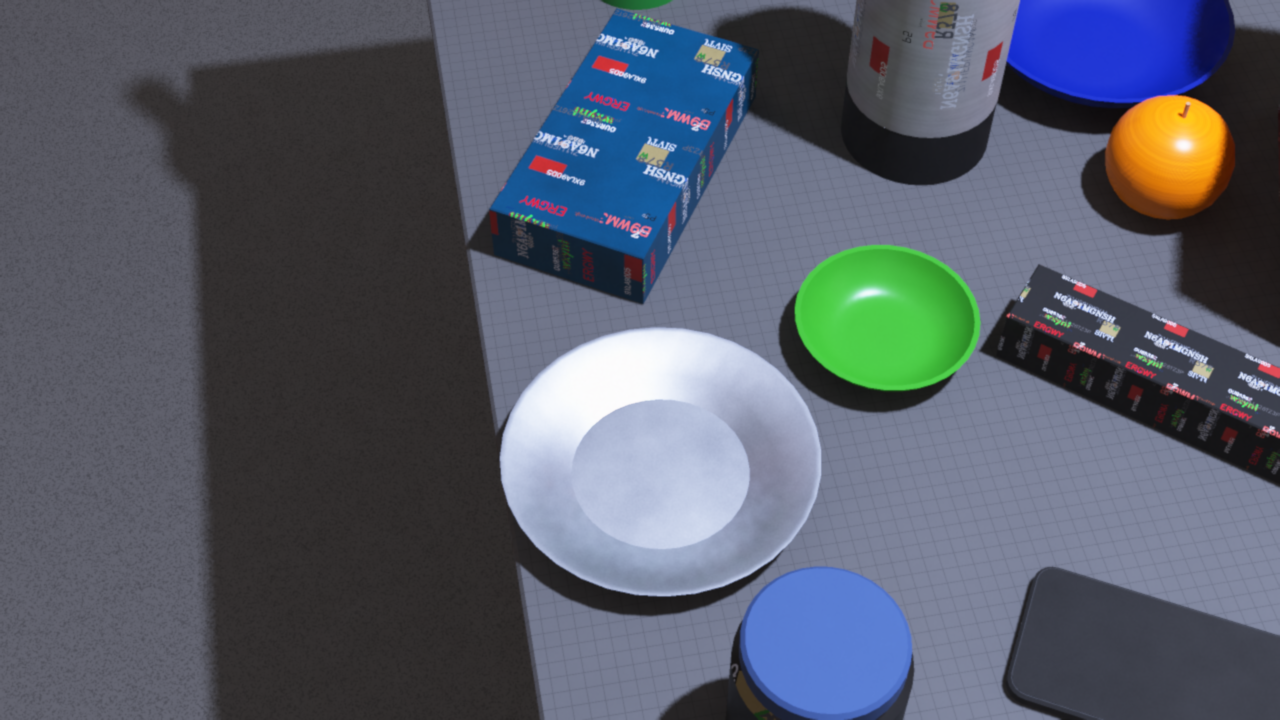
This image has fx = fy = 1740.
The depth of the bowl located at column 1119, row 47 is 108.2 cm.
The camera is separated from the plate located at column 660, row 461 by 90.0 cm.
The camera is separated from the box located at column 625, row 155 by 97.9 cm.
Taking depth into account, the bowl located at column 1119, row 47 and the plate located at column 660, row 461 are 42.0 cm apart.
